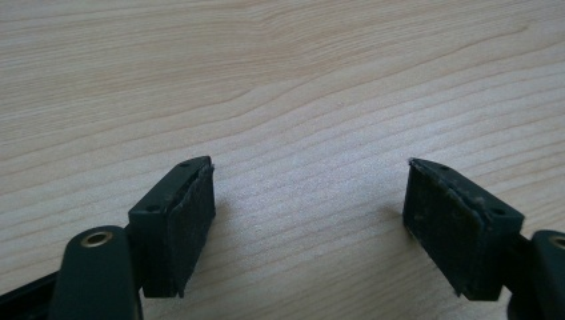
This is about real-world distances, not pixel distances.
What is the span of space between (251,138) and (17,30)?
0.473 ft

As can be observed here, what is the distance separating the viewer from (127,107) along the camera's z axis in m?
0.129

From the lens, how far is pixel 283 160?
0.385ft

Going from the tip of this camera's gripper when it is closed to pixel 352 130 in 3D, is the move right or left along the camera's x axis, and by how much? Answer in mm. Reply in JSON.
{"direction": "right", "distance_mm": 20}

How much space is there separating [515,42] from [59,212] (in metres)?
0.230

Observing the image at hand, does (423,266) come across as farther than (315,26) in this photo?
No

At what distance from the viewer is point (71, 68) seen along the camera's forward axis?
5.51 inches

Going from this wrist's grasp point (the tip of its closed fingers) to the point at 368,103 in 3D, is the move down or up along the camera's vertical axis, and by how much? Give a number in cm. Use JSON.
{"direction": "up", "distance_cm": 3.2}

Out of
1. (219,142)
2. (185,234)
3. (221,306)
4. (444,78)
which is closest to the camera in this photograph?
(185,234)

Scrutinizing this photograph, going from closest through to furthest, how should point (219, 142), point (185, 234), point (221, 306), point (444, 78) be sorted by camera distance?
point (185, 234)
point (221, 306)
point (219, 142)
point (444, 78)

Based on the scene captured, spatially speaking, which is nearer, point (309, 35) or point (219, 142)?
point (219, 142)

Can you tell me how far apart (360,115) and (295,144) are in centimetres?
3.4

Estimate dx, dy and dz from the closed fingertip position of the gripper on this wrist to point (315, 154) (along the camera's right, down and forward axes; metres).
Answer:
(0.003, -0.009, 0.007)

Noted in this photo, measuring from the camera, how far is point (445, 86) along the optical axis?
0.139m

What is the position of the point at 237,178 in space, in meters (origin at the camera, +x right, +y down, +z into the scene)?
(-0.017, 0.007, 0.114)

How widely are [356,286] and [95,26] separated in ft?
0.594

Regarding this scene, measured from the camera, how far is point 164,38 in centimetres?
15.2

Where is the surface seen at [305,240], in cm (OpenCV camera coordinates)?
(0.9, 2.9, 10.3)

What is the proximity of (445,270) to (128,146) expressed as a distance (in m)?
0.119

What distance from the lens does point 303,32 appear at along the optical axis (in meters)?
0.155

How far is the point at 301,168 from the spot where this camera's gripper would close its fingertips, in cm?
0.5

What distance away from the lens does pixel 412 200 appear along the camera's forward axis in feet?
0.278

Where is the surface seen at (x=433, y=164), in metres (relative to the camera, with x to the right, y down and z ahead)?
(0.043, 0.001, 0.081)

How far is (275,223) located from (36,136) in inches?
4.21

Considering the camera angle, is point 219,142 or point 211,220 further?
point 219,142

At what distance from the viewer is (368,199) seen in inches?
4.36

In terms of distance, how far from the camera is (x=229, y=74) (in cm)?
14.0
